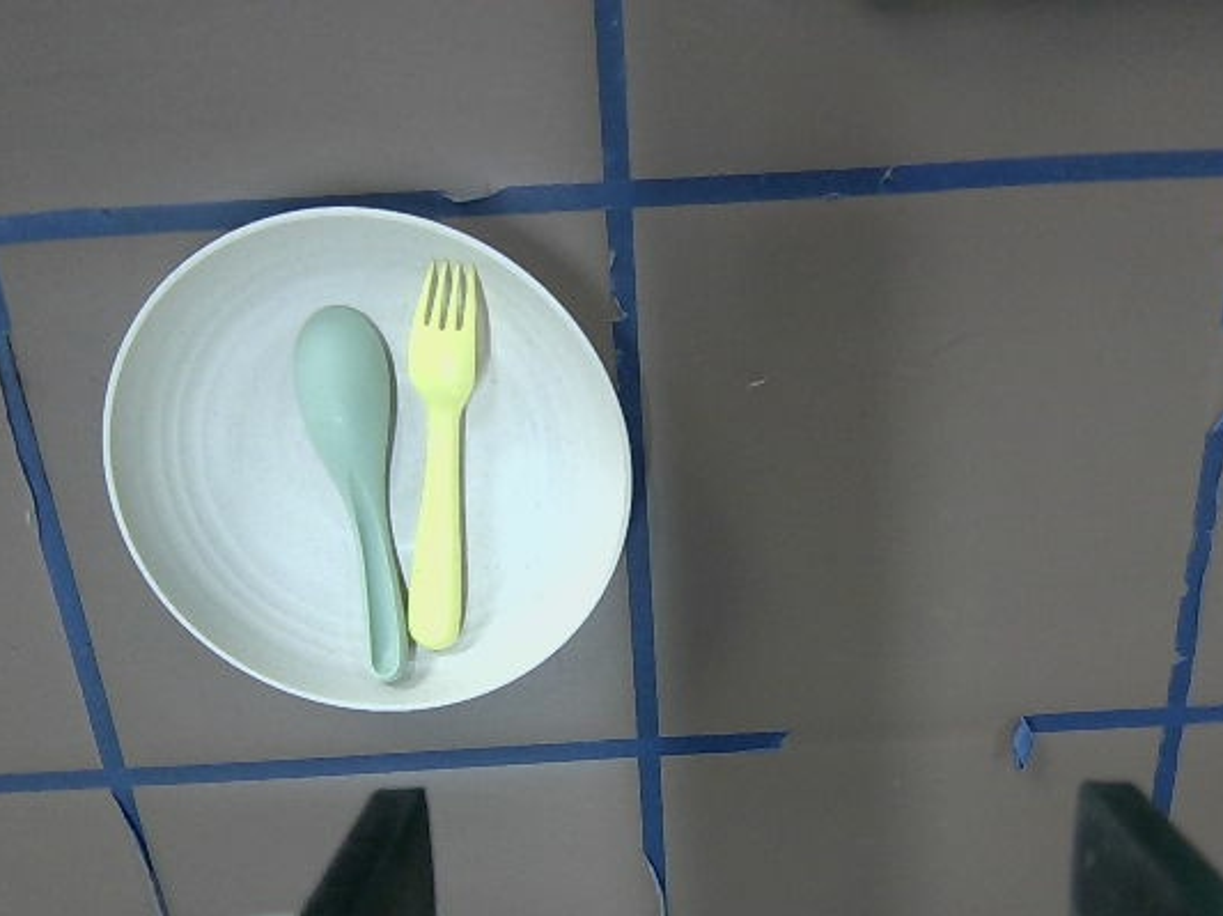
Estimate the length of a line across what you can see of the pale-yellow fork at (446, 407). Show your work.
Actual size ≈ 15.5 cm
Opposite edges: (446, 260), (446, 648)
Apparent size = 648 − 260 = 388 px
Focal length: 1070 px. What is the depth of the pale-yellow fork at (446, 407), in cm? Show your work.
Distance = focal length × actual size / apparent size = 1070 × 15.5 / 388 = 42.7 cm
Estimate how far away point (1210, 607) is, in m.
0.47
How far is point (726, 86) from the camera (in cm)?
38.6
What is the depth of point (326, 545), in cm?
43.7
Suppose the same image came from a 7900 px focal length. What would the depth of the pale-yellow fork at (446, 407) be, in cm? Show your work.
Distance = focal length × actual size / apparent size = 7900 × 15.5 / 388 = 315.6 cm
